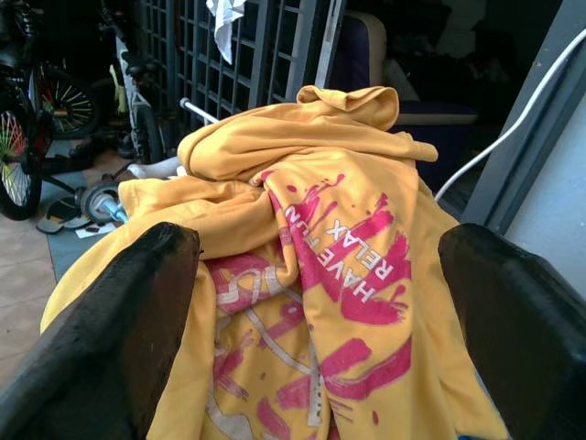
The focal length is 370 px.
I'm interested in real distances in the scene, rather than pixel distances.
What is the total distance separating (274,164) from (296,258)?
0.09 meters

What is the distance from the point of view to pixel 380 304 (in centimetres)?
21.5

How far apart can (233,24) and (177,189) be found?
3.964 ft

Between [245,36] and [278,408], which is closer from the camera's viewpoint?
[278,408]

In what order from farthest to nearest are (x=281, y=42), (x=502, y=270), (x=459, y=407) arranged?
(x=281, y=42) > (x=459, y=407) > (x=502, y=270)

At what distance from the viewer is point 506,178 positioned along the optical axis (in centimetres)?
70.4

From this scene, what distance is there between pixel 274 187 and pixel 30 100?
57.84 inches

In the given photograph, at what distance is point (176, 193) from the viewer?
26.3 centimetres

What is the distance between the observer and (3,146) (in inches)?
46.76

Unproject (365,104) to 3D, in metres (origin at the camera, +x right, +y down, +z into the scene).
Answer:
(0.063, -0.097, 0.322)

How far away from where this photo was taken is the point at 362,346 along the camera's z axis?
0.20 meters

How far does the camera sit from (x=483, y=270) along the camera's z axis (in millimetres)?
81

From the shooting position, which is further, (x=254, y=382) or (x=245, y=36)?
(x=245, y=36)

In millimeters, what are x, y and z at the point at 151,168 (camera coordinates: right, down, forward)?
(-473, -160, 1236)

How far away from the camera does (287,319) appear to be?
21.8 centimetres

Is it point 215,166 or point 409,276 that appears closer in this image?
point 409,276

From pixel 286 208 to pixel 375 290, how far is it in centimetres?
7.3

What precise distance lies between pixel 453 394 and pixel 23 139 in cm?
152.9

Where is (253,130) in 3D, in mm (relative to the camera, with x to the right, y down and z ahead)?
(-30, -64, 280)

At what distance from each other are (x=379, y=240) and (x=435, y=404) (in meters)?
0.11

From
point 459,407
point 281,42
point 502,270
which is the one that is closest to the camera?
point 502,270

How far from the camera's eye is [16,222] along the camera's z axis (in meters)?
1.28

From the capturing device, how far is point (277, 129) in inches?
11.26
